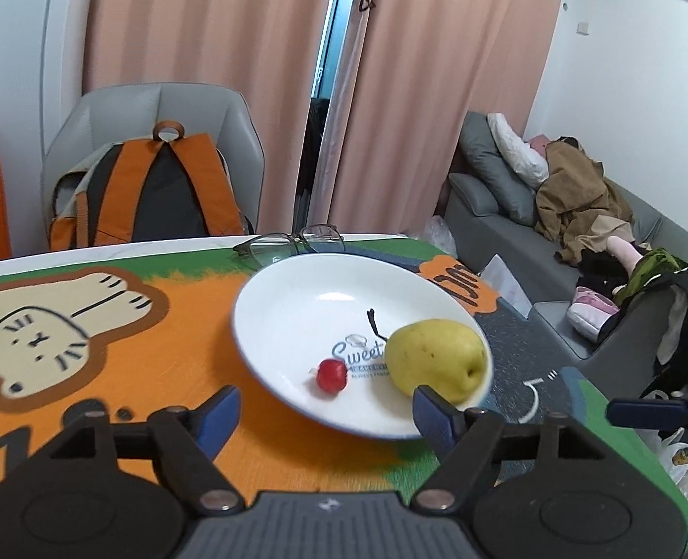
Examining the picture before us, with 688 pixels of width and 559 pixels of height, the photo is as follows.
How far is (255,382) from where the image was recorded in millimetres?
251

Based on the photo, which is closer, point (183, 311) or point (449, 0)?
point (183, 311)

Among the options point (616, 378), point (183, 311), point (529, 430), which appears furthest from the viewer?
point (616, 378)

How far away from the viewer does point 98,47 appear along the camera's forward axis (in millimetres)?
865

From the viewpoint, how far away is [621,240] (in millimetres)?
1319

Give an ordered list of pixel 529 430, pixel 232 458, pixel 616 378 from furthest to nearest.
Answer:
1. pixel 616 378
2. pixel 232 458
3. pixel 529 430

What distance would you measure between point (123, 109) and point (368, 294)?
0.654m

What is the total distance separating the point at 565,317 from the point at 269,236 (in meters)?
1.013

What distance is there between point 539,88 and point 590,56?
48.2 centimetres

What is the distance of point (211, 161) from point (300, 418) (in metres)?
0.531

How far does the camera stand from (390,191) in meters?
1.842

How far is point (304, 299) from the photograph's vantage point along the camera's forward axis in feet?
1.041

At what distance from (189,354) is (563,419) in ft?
0.822

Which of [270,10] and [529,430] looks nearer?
[529,430]

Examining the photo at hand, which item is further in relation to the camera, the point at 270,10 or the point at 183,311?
the point at 270,10

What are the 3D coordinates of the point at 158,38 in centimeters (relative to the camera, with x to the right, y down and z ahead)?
(-63.7, -87.0, 97.7)

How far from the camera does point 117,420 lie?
19.2 centimetres

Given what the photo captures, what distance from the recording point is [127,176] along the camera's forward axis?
0.542 m

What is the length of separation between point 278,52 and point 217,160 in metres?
0.893

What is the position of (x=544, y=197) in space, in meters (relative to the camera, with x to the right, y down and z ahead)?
(1.092, -0.457, 1.760)

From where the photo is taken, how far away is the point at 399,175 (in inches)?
71.33

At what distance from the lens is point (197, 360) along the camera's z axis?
25.6 centimetres

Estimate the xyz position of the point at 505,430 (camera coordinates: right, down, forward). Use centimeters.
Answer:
(4.5, 4.1, 8.9)
